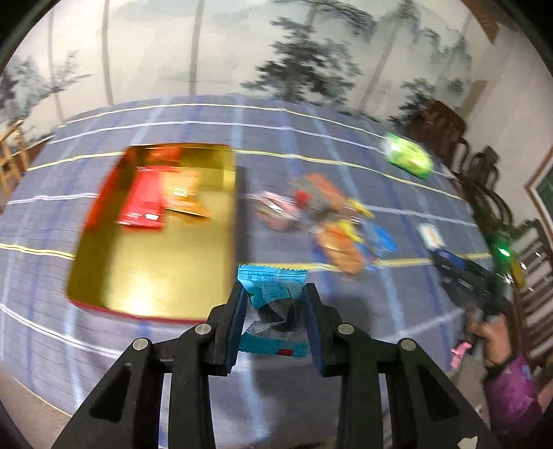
Q1. Does the gap between the lens and the spot at pixel column 305, row 264 exceed 100mm?
[1] Yes
[2] No
A1. [1]

Q2. Would you say the red packet seen at column 143, row 200 lies more than 300mm from where the camera is?
[1] No
[2] Yes
A2. [1]

Q3. What's the spatial distance between the small blue snack packet seen at column 273, row 307 and the red packet seen at column 143, row 200?
[1] 233mm
[2] 413mm
[3] 1292mm
[4] 730mm
A3. [1]

Q4. what is distance between the spot at pixel column 355, row 93 and the spot at pixel column 269, row 153
[1] 347mm
[2] 598mm
[3] 1029mm
A4. [3]

Q5. Between the spot at pixel column 124, row 106 and the small blue snack packet seen at column 273, row 307, which is further from where the shot was taken?
[1] the spot at pixel column 124, row 106
[2] the small blue snack packet seen at column 273, row 307
A5. [1]

Q6. Tell me the distance between the spot at pixel column 227, row 115 and the spot at pixel column 142, row 301.
[1] 424mm
[2] 293mm
[3] 614mm
[4] 202mm
A6. [1]

Q7. Estimate how far from the lens the spot at pixel column 256, row 399 is.
[1] 80mm
[2] 320mm
[3] 641mm
[4] 160mm
A7. [4]

Q8. How much more depth does the spot at pixel column 269, row 153 have than the spot at pixel column 142, row 301?
[1] 340mm
[2] 179mm
A8. [2]

